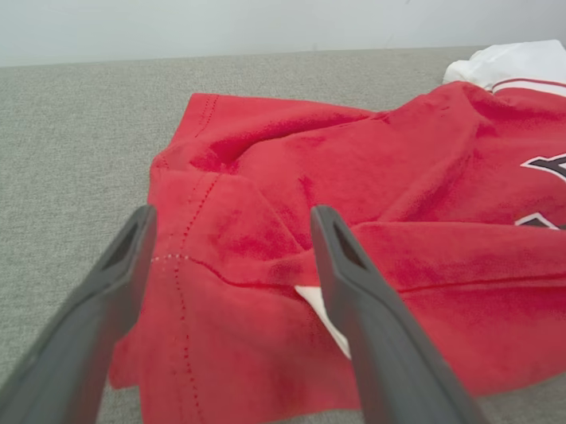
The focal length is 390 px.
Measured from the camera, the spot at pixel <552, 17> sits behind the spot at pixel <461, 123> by 35.1 cm.
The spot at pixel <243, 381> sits 12.8 cm from the camera.
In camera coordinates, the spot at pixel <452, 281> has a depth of 14.7 cm.
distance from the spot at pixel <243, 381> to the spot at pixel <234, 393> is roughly 0.5 cm
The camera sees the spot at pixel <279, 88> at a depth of 27.2 cm.
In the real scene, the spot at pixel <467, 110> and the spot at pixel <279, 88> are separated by 11.9 cm, point to point.
